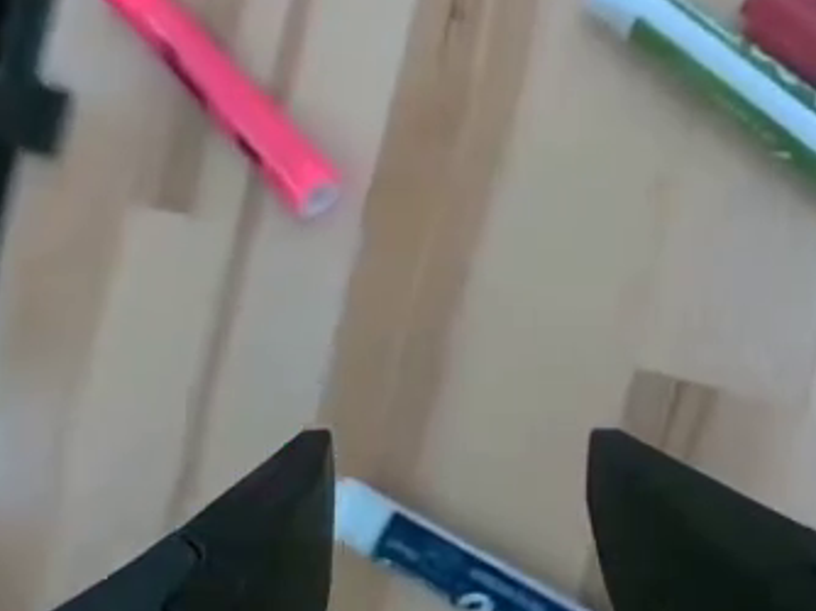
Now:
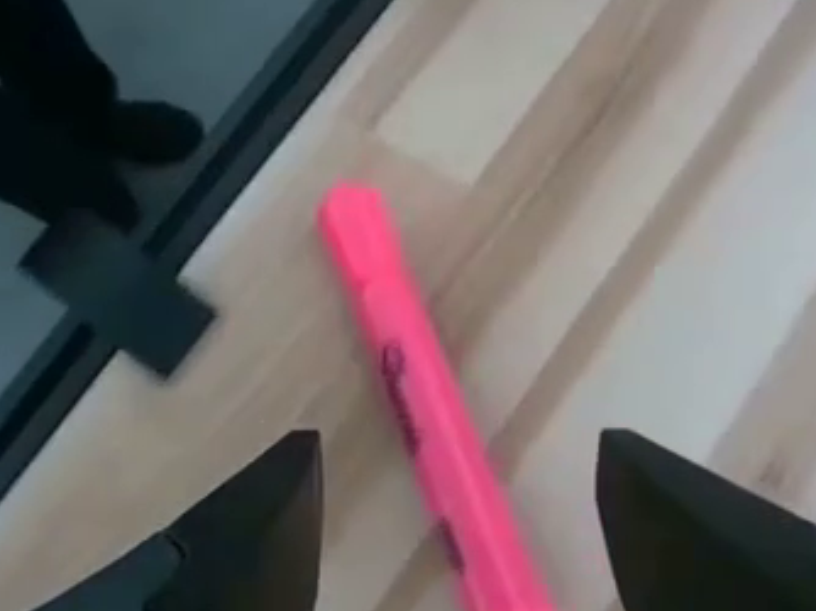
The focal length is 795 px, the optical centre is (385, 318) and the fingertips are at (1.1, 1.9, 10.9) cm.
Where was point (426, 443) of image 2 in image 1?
[212, 95]
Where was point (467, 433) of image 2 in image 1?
[238, 77]
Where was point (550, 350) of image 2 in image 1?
[286, 5]
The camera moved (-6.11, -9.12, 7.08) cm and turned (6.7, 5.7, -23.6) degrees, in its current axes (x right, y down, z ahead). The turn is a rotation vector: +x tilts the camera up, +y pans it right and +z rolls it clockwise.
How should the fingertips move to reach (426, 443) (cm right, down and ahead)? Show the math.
Match in image 1: (212, 95)
Lens distortion: small
With the camera's turn undone = (212, 95) rotated by (-6.7, -5.7, 23.6) degrees = (221, 121)
Disparity in y = 121 - 443 = -322 px
Pixels from centre = 121 - 318 = -197 px
Depth = (focal length * move down - pixels from centre * move ahead) / disparity = (795 * (-9.12) - (-197) * 7.08) / (-322) = (-7250.4 - (-1394.76)) / (-322) = -5855.64 / (-322) = 18.2 cm
Right of the camera = (x - centre x) * depth / focal length = (426 - 385) * 18.2 / 795 = 0.9 cm
Down from the camera = (y - centre y) * depth / focal length = (443 - 318) * 18.2 / 795 = 2.9 cm
Offset = (right, down, depth) - fingertips = (0.9, 2.9, 18.2) - (1.1, 1.9, 10.9) = (-0.2, 1.0, 7.3) cm
Would closing now pinch that exact spot? no
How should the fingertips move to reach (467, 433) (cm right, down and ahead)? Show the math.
Match in image 1: (238, 77)
Lens distortion: small
With the camera's turn undone = (238, 77) rotated by (-6.7, -5.7, 23.6) degrees = (252, 116)
Disparity in y = 116 - 433 = -317 px
Pixels from centre = 116 - 318 = -202 px
Depth = (focal length * move down - pixels from centre * move ahead) / disparity = (795 * (-9.12) - (-202) * 7.08) / (-317) = (-7250.4 - (-1430.16)) / (-317) = -5820.24 / (-317) = 18.4 cm
Right of the camera = (x - centre x) * depth / focal length = (467 - 385) * 18.4 / 795 = 1.9 cm
Down from the camera = (y - centre y) * depth / focal length = (433 - 318) * 18.4 / 795 = 2.7 cm
Offset = (right, down, depth) - fingertips = (1.9, 2.7, 18.4) - (1.1, 1.9, 10.9) = (0.8, 0.8, 7.5) cm
Would closing now pinch that exact spot? no
